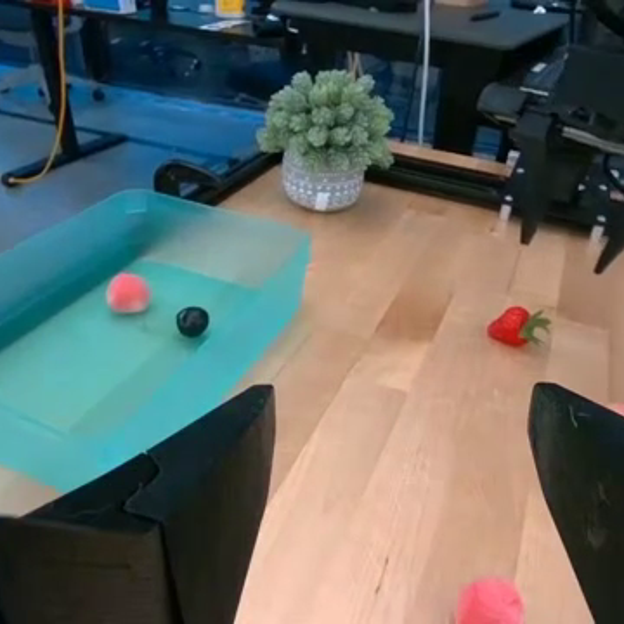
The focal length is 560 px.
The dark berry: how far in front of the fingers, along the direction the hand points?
I'd say 30.8 cm.

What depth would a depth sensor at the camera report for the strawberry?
Depth: 46.1 cm.

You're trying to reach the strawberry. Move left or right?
Going by the photo, right.

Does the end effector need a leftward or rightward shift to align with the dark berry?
Left, as far as I can tell.

